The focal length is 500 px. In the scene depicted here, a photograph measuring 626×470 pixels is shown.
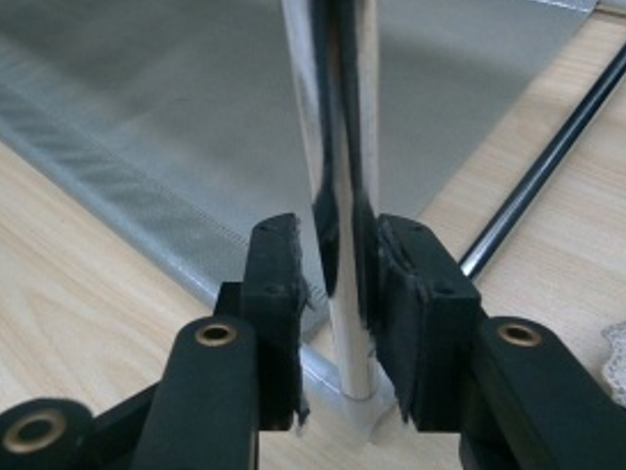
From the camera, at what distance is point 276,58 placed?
10.80 inches

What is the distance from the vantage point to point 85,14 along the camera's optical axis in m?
0.33

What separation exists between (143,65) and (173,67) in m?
0.02

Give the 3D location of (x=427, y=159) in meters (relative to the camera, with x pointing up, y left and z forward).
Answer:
(0.033, -0.049, 0.215)

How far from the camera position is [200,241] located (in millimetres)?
198

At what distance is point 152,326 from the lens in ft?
0.58

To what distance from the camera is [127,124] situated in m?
0.25

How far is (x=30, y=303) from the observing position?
0.614ft

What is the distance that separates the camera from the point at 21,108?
0.878 ft

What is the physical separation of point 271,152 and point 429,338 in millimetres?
165

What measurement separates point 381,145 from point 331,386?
0.11m

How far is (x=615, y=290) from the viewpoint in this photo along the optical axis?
0.561 feet

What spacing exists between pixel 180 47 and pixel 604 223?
9.44 inches

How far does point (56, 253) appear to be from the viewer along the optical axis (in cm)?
20.2

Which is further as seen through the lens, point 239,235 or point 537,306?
point 239,235

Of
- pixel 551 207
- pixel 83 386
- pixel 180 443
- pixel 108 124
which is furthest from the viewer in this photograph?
pixel 108 124

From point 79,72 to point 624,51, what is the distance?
29.3 cm

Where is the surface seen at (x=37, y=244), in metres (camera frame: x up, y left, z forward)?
(-0.004, 0.117, 0.206)

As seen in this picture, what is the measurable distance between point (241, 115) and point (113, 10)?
0.531 ft

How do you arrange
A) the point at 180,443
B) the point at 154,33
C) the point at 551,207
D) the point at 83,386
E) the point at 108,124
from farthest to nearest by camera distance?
1. the point at 154,33
2. the point at 108,124
3. the point at 551,207
4. the point at 83,386
5. the point at 180,443

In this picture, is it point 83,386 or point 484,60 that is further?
point 484,60

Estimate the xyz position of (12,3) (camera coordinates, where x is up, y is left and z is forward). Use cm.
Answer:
(17.2, 22.3, 35.4)

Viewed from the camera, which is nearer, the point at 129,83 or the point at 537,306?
the point at 537,306
